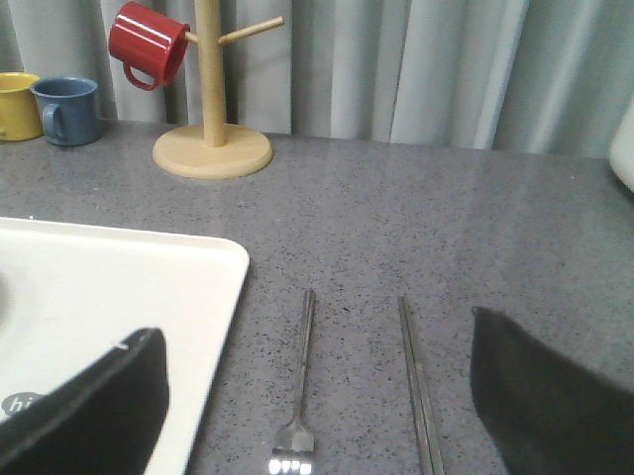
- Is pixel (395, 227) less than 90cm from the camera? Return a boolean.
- true
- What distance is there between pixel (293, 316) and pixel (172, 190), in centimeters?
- about 23.9cm
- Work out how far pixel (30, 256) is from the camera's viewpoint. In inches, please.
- about 17.0in
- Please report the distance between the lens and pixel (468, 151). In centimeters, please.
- about 69.0cm
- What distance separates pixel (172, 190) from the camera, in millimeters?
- about 550mm
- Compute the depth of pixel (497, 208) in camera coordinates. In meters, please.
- about 0.559m
